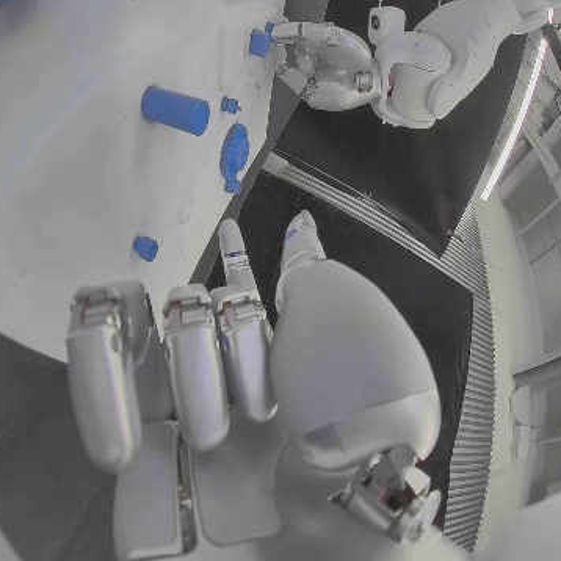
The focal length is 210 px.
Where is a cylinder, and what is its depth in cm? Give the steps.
Position in the image: (188, 113)
Endpoints: (170, 125), (180, 94)
Apparent size = sqrt((180 - 170)**2 + (125 - 94)**2) = 33 px
True size ~ 1.6 cm
Distance from the camera = focal length * true size / apparent size = 210 * 1.6 / 33 = 10.2 cm
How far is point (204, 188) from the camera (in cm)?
23.0
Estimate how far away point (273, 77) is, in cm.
31.7
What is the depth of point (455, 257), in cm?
135.6
